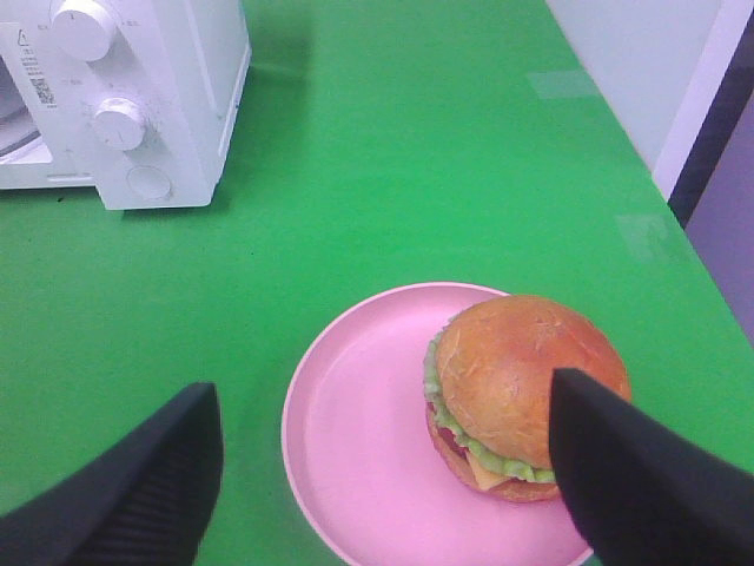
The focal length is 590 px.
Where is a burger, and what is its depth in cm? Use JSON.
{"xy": [524, 395], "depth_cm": 30.2}
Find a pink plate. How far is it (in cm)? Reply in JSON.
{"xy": [355, 448], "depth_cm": 38.2}
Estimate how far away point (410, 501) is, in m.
0.360
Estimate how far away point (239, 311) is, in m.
0.463
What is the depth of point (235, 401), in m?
0.411
